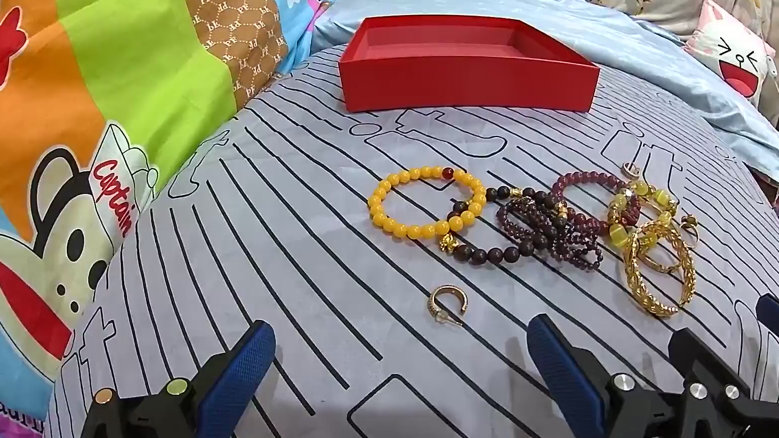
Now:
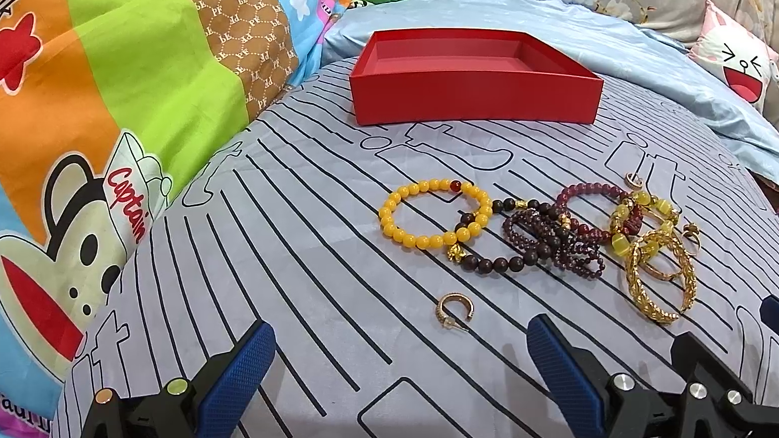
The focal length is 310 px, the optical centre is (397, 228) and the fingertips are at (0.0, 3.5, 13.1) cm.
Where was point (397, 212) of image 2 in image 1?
[387, 201]
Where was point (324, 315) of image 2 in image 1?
[313, 310]
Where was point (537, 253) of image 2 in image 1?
[533, 244]
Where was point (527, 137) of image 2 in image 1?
[522, 124]
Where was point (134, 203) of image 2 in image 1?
[120, 196]
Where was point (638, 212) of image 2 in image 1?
[635, 202]
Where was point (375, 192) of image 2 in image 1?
[365, 180]
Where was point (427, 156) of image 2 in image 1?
[418, 143]
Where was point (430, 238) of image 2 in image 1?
[422, 228]
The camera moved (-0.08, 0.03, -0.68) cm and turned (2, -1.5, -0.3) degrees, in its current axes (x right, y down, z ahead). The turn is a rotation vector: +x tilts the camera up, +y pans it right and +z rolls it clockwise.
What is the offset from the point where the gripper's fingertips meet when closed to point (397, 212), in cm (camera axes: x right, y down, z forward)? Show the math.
Same point in image 1: (387, 201)
Lens distortion: small
Without the rotation = (387, 201) rotated by (-2, 1.5, 0.3) degrees = (395, 212)
Shift in x = 395 - 397 = -2 px, too small to triangulate
Depth by eye ≈ 19.2 cm
Right of the camera = (x - centre x) * depth / focal length = (397 - 397) * 19.2 / 310 = 0.0 cm
Down from the camera = (y - centre y) * depth / focal length = (212 - 228) * 19.2 / 310 = -1.0 cm
Offset = (right, down, depth) - fingertips = (0.0, -1.0, 19.2) - (0.0, 3.5, 13.1) = (0.0, -4.5, 6.1) cm
Is that point where the fingertips would close? no
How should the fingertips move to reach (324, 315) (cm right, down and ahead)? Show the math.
Same point in image 1: (313, 310)
Lens distortion: small
Without the rotation = (313, 310) rotated by (-2, 1.5, 0.3) degrees = (320, 321)
Shift in y = 321 - 315 = 6 px, too small to triangulate
Depth by eye ≈ 14.5 cm
Right of the camera ≈ -3.6 cm
Down from the camera ≈ 4.3 cm
Offset = (right, down, depth) - fingertips = (-3.6, 4.3, 14.5) - (0.0, 3.5, 13.1) = (-3.6, 0.8, 1.4) cm
Is that point where the fingertips would close? maybe
